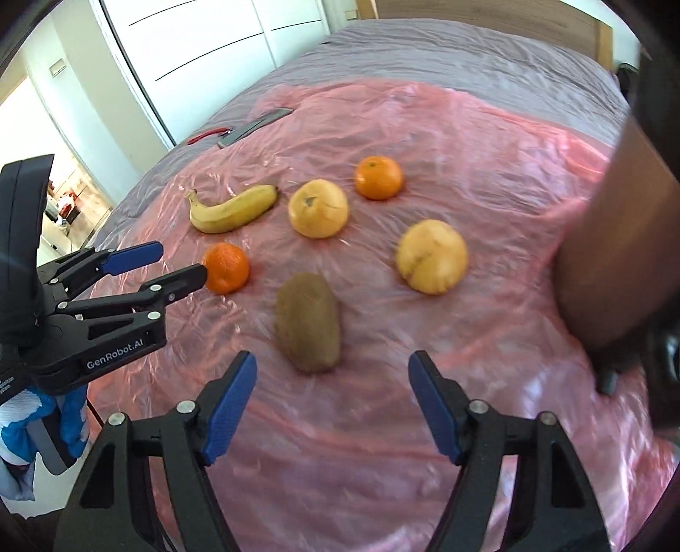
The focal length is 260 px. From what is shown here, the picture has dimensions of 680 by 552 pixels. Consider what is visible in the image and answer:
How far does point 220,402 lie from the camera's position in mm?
75

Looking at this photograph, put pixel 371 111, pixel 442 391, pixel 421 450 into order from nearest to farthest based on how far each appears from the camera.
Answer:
pixel 442 391, pixel 421 450, pixel 371 111

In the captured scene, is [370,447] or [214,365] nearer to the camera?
[370,447]

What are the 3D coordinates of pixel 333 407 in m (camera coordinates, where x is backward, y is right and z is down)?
(-0.148, 0.001, 0.075)

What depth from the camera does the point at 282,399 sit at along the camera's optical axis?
6.23 inches

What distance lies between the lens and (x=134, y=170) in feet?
3.41

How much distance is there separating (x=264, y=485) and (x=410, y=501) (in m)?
0.09

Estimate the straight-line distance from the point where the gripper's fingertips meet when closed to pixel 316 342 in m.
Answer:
0.04

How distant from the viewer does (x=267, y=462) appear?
13.5cm

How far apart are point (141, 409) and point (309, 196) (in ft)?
0.79

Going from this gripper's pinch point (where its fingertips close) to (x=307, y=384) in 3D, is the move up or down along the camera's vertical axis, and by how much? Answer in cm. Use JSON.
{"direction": "down", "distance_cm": 3.0}

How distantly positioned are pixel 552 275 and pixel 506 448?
181 millimetres

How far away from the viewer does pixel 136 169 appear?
1.03 meters

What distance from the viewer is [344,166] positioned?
0.26 metres

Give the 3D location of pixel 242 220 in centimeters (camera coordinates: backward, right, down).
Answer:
(-26.5, -9.7, -7.0)

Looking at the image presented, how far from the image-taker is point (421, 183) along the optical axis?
221 mm

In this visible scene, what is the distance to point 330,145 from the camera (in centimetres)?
28.0

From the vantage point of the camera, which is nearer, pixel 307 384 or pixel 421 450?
pixel 421 450

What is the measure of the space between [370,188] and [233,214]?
0.15 meters

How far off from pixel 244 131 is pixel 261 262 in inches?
14.20

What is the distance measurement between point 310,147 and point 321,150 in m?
0.02

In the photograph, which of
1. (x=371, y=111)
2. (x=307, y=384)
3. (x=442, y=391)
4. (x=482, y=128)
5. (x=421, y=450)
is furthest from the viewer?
(x=371, y=111)

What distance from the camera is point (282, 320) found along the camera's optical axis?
7.02 inches

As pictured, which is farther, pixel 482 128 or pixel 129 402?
pixel 482 128

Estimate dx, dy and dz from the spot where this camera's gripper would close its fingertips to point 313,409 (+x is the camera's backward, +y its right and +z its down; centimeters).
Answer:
(-2.0, -1.3, 4.1)

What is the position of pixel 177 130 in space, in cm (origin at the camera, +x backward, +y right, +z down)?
(-72.9, -58.6, -58.6)

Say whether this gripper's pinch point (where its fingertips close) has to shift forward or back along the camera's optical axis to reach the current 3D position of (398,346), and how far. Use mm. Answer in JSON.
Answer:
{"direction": "forward", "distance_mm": 29}
